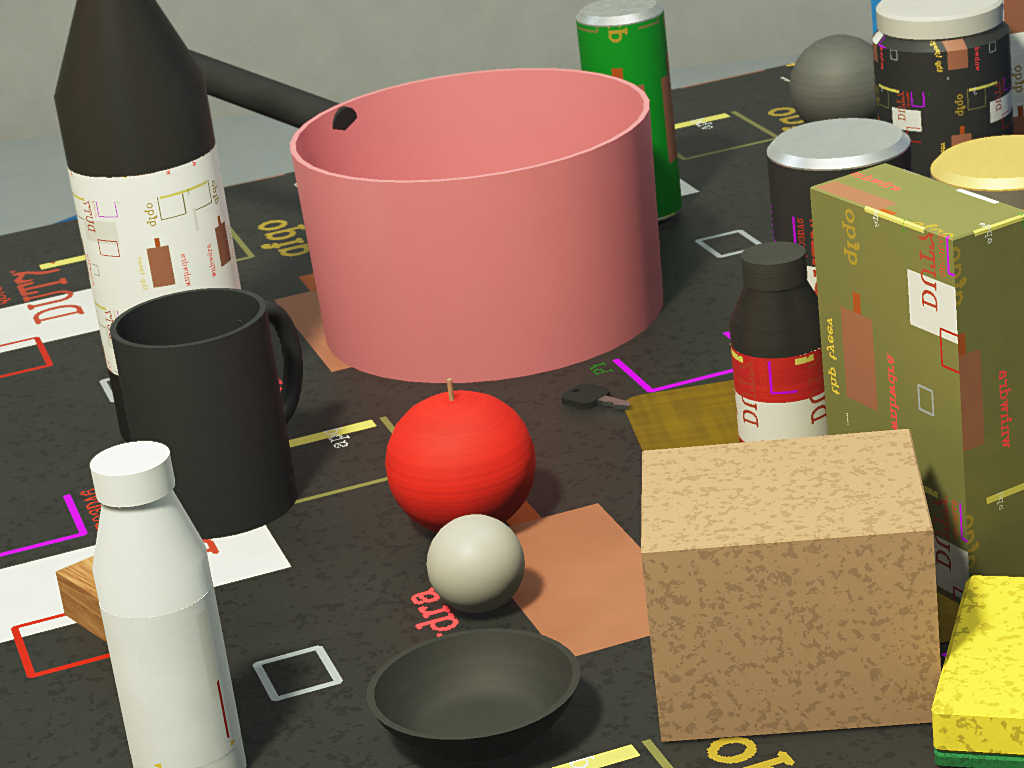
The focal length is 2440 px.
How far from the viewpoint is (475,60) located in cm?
420.8

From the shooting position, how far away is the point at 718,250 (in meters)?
1.444

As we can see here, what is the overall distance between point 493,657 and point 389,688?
4.7 centimetres

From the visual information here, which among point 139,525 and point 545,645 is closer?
point 139,525

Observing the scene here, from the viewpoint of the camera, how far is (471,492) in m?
1.102

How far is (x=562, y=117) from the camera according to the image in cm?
143.1

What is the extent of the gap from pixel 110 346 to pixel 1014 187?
18.26 inches

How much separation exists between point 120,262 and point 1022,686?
1.747 ft

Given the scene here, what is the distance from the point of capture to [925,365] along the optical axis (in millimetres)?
991

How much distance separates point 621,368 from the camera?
1297 mm

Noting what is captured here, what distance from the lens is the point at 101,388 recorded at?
135.8cm

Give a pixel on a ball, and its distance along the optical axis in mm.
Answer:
(475, 563), 1041 mm

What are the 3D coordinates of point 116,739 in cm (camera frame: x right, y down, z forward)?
(-16.3, 14.6, 100.2)

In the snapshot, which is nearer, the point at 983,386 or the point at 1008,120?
the point at 983,386

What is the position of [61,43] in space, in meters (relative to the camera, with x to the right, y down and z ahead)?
(-0.778, -0.588, 4.207)

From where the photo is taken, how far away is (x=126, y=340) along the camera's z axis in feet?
3.745

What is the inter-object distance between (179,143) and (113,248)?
64mm

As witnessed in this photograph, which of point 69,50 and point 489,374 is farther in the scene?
point 489,374
